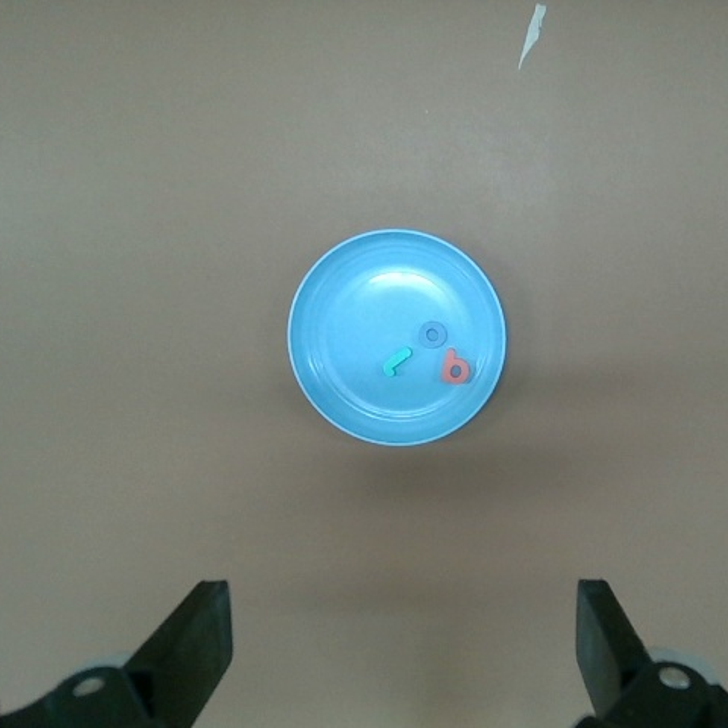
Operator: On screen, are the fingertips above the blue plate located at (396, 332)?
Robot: Nope.
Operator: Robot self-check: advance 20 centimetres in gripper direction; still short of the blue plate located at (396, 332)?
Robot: Yep.
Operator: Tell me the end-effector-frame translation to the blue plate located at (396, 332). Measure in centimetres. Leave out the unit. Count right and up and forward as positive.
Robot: [-3.4, 6.3, 39.1]
